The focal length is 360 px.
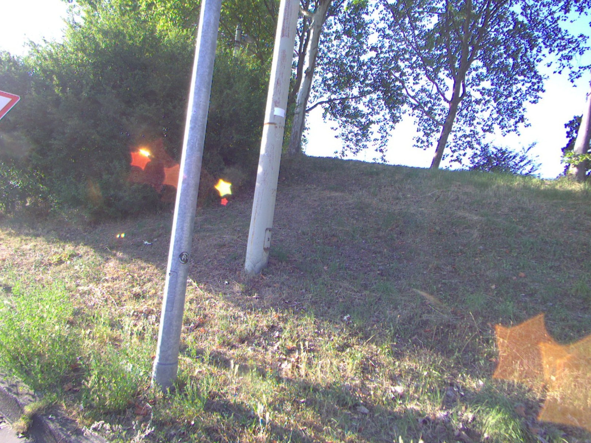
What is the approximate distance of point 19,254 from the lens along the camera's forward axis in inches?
272

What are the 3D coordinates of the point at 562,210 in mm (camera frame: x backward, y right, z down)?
(-8400, 5911, -230)

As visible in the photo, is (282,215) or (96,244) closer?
(96,244)

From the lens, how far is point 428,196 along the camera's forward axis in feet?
31.6

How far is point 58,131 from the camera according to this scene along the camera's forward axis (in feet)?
28.2

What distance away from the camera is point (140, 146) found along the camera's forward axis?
351 inches

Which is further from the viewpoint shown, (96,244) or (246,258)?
(96,244)

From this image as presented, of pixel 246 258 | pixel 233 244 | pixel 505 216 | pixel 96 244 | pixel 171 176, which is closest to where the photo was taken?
pixel 246 258

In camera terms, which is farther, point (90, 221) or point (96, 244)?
point (90, 221)

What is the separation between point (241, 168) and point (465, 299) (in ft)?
22.8

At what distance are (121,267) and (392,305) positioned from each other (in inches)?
175

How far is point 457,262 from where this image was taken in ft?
20.5

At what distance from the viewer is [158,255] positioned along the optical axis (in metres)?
6.46

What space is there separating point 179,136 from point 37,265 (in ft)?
15.0

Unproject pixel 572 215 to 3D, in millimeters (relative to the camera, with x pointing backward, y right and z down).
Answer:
(-8146, 5939, -121)

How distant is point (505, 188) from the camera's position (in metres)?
9.58

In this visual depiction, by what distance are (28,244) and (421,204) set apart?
907cm

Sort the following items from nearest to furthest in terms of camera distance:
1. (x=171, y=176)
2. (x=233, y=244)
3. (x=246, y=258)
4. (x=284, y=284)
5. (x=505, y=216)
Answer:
1. (x=284, y=284)
2. (x=246, y=258)
3. (x=233, y=244)
4. (x=505, y=216)
5. (x=171, y=176)

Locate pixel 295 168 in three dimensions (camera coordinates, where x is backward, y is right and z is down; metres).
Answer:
(-12.63, 0.00, -1.74)

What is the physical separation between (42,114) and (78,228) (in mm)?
2886

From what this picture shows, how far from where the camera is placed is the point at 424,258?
20.8 ft

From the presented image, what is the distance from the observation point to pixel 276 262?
5.90 metres

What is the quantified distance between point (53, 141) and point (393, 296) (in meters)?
7.92
